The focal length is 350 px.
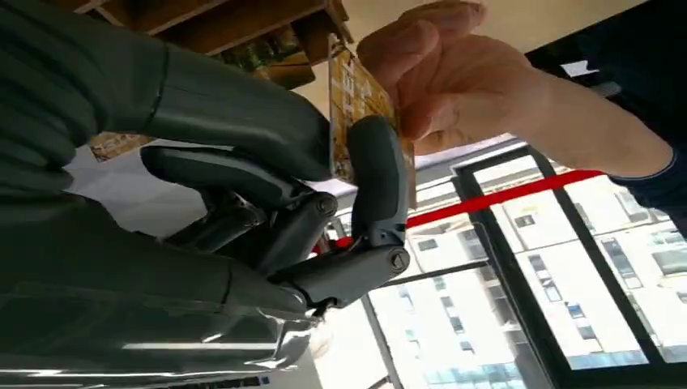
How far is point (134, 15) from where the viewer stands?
0.206 m
